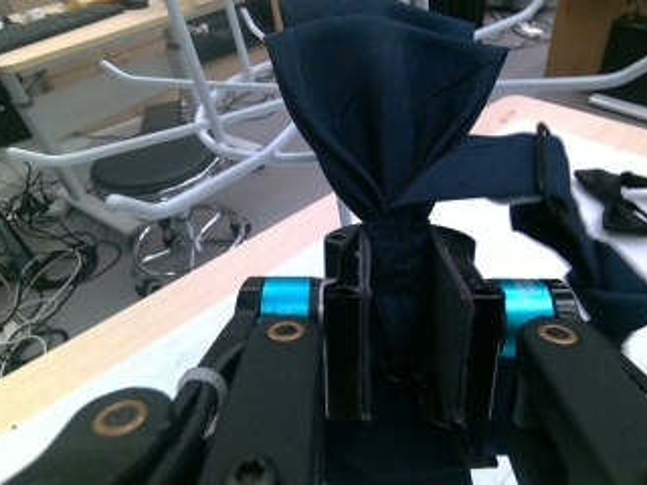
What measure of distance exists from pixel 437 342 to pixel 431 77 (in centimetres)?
5.1

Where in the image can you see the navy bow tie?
[399,122]

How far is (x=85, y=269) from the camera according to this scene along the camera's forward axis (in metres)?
1.475

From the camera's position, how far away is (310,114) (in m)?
0.080

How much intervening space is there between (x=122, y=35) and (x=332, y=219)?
1.047 metres

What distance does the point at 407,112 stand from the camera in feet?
0.268

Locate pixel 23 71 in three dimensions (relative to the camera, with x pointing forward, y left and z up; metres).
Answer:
(1.073, 0.700, 0.400)

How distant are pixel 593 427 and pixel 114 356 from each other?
1.272 ft

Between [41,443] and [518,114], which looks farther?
[518,114]

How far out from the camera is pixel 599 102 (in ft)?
6.405

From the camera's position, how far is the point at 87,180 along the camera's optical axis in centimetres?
191.9

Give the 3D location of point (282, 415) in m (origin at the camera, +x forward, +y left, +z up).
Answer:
(0.051, 0.005, -0.020)

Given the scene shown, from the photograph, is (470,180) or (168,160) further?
(168,160)

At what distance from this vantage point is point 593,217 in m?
0.389

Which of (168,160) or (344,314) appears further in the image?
(168,160)

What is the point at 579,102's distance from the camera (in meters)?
2.025

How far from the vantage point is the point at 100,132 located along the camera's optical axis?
2268 mm
